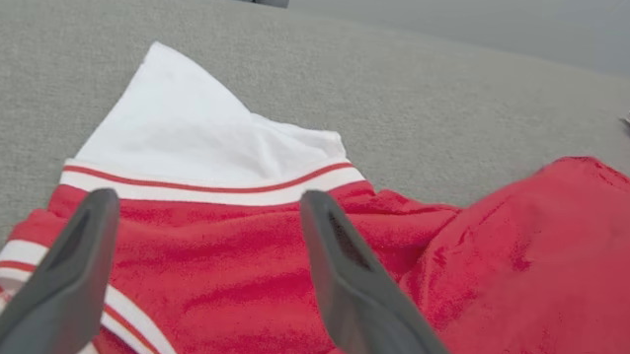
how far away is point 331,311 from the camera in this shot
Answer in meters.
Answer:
The depth is 0.09 m.
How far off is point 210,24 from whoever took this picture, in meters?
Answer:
The camera is 0.38 m from point 210,24.
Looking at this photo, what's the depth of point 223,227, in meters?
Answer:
About 0.23 m from the camera.
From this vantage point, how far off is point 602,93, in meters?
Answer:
It's roughly 0.57 m from the lens.
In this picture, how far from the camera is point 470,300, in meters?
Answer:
About 0.24 m from the camera.
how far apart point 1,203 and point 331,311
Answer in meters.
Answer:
Around 0.20 m, point to point.
